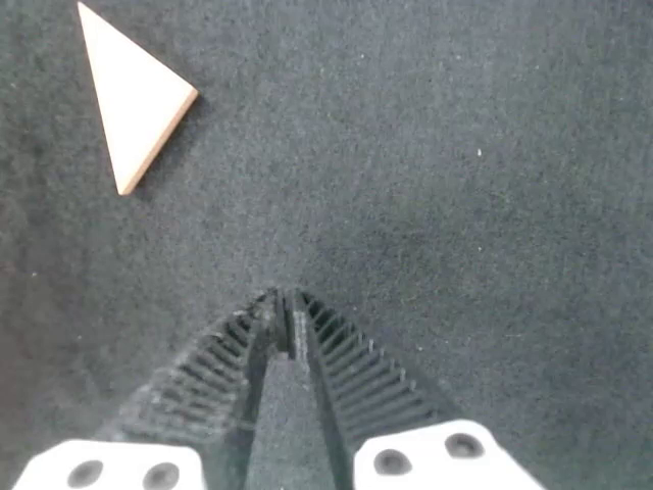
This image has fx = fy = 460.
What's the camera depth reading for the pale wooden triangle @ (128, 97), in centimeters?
12.0
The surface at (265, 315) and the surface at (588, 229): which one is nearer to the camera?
surface at (265, 315)
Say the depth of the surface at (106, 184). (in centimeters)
13.0
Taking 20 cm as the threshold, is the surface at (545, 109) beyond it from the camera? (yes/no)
no
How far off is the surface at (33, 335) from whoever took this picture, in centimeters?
13.7
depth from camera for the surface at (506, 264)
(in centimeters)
13.7
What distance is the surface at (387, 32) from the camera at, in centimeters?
12.6
